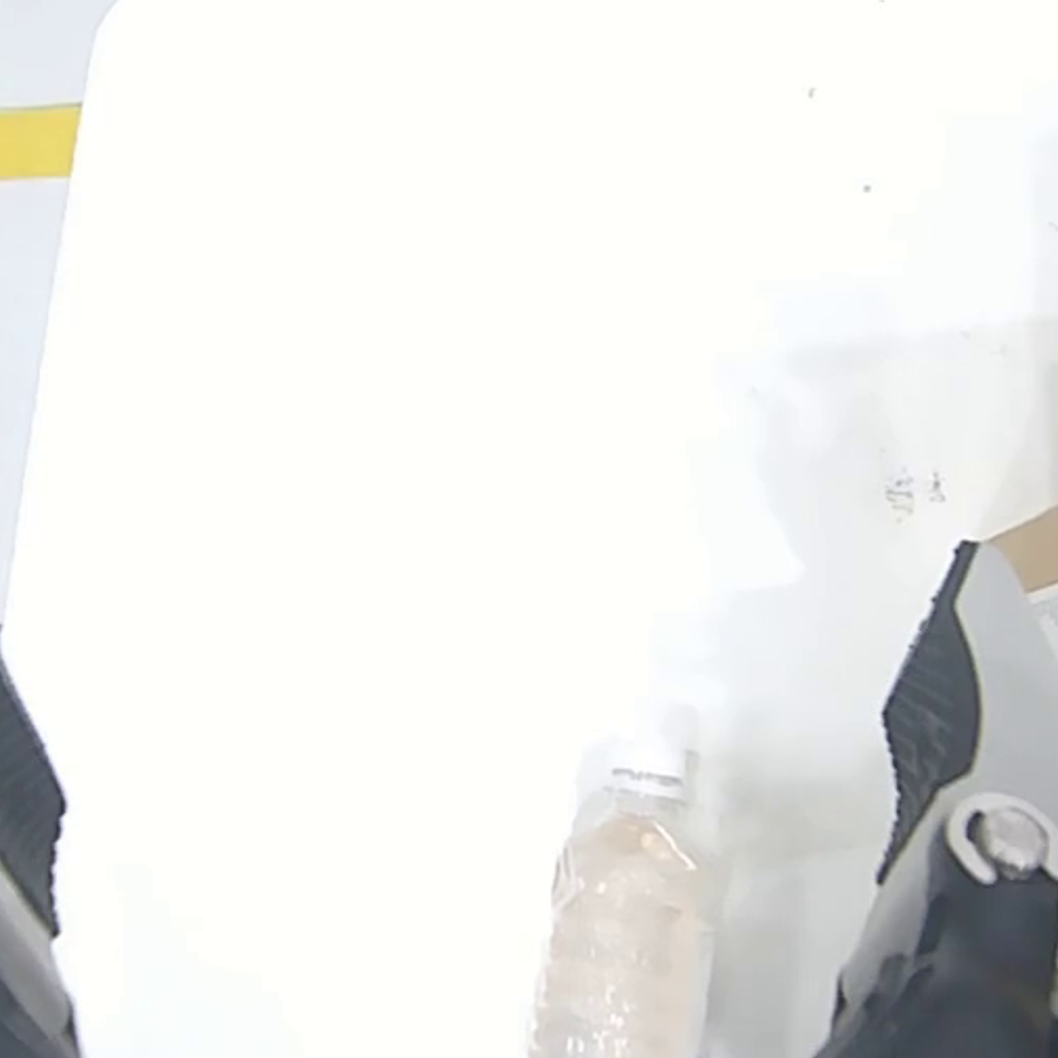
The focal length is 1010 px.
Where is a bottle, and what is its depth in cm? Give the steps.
Position in the image: (619, 1027)
Endpoints: (552, 924), (710, 948)
Span in pixels = √((710 - 552)² + (948 - 924)²) = 160 px
Physical span ≈ 6.3 cm
Distance = focal length × physical span / span in pixels = 1010 × 6.3 / 160 = 39.8 cm
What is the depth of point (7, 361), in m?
1.197
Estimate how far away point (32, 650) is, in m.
0.470
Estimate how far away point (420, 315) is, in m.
0.473
